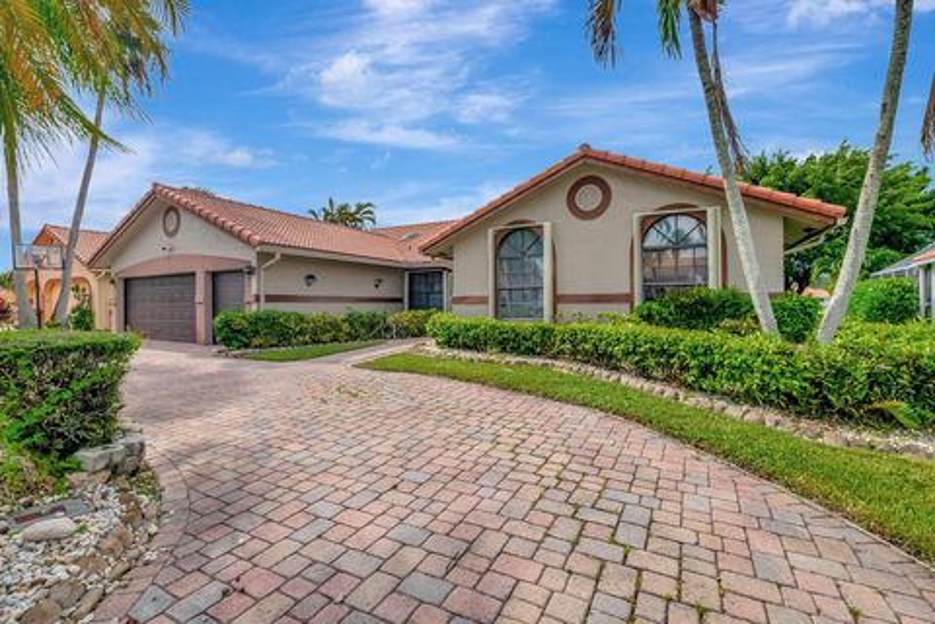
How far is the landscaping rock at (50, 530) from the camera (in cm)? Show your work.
Endpoints: (22, 532), (77, 525)
Physical size ≈ 35.6 cm
Size in pixels = √((77 - 22)² + (532 - 525)²) = 55 px
Focal length ≈ 430 px
Depth = focal length × physical size / size in pixels = 430 × 35.6 / 55 = 278.3 cm
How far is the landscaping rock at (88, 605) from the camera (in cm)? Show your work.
Endpoints: (102, 587), (74, 620)
Physical size ≈ 22.6 cm
Size in pixels = √((102 - 74)² + (620 - 587)²) = 43 px
Depth = focal length × physical size / size in pixels = 430 × 22.6 / 43 = 226.0 cm
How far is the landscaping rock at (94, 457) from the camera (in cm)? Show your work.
Endpoints: (74, 457), (110, 457)
Physical size ≈ 30.0 cm
Size in pixels = 110 - 74 = 36 px
Depth = focal length × physical size / size in pixels = 430 × 30.0 / 36 = 358.3 cm
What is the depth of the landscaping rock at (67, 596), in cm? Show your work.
Endpoints: (82, 583), (62, 608)
Physical size ≈ 16.8 cm
Size in pixels = √((82 - 62)² + (608 - 583)²) = 32 px
Depth = focal length × physical size / size in pixels = 430 × 16.8 / 32 = 225.8 cm
